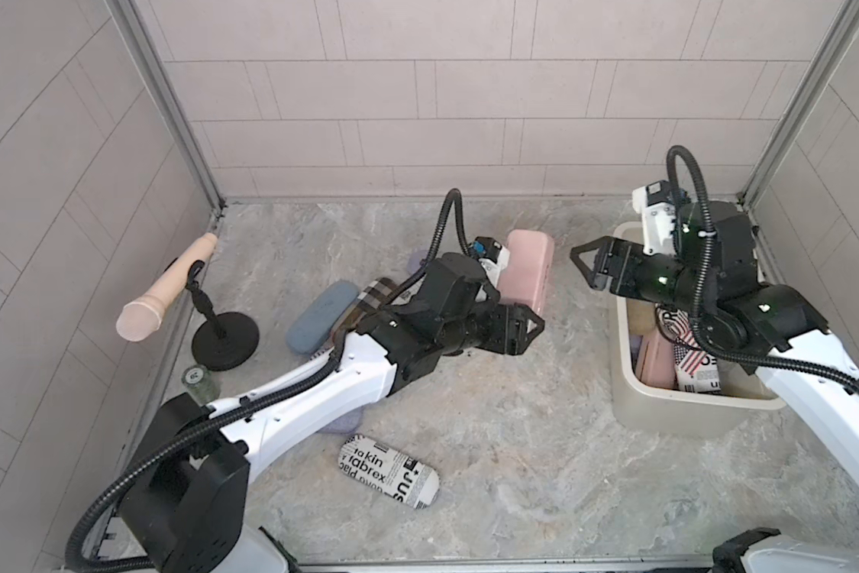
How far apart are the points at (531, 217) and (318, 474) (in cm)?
64.7
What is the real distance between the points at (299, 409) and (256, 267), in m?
0.676
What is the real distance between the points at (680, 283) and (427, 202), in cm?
69.1
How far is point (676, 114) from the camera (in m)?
1.111
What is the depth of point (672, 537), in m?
0.801
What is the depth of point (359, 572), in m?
0.778
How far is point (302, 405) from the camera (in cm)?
49.0
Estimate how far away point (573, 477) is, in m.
0.853
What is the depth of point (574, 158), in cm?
119.4
